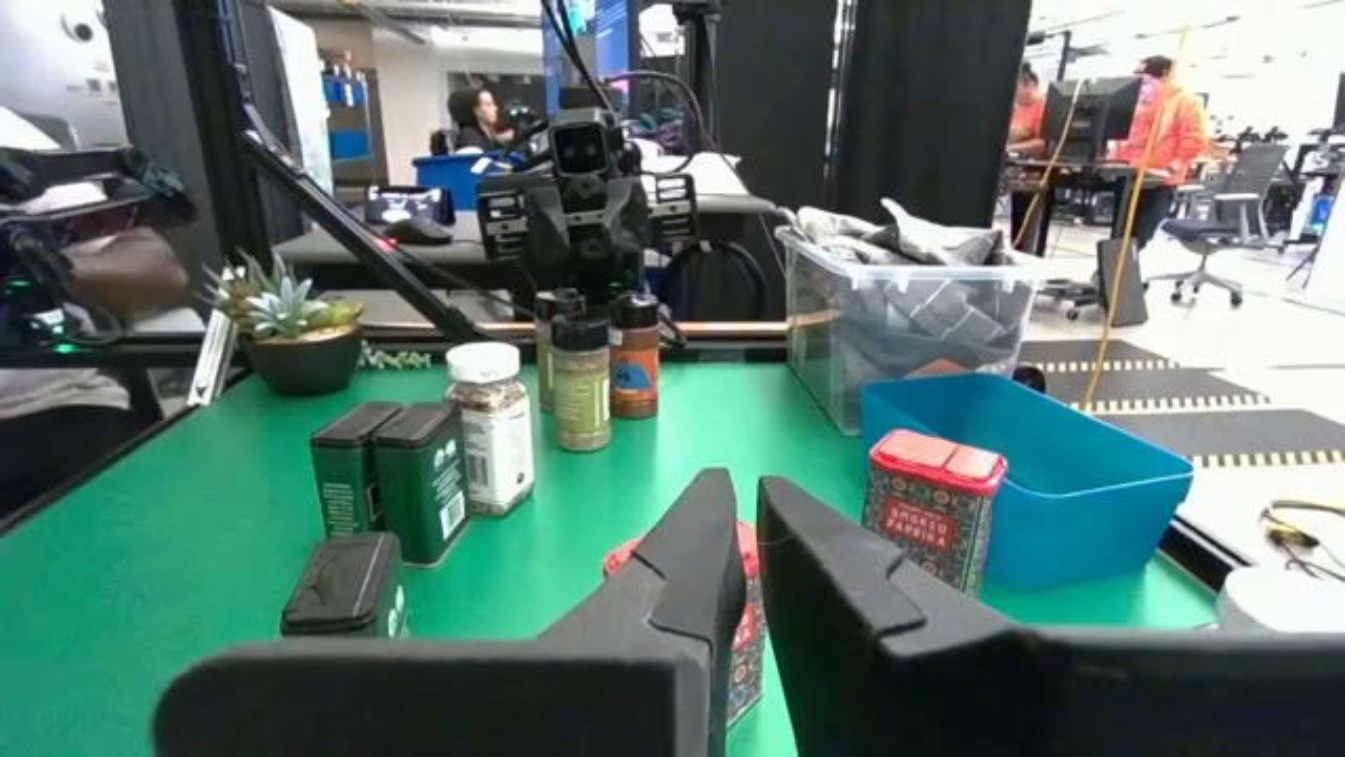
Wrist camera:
Q1. To put the red lid at (x=921, y=455) dead centre, is aiming the camera a bit more to the left the correct fix?
A. no
B. yes
A1. A

Q2. To keep a tool well away from the dark lid at (x=347, y=432), on which side of the dark-lidded jar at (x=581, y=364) should it wait, right or left in the image?
A. left
B. right
A2. B

Q3. Which edge of the image, right or left, should be trimmed inward to remove the dark-lidded jar while keeping the red lid at (x=921, y=455)?
A. left
B. right
A3. A

Q4. If the frame stays fixed, which way must the picture move to put the dark lid at (x=347, y=432) in the centre, right or left?
A. left
B. right
A4. B

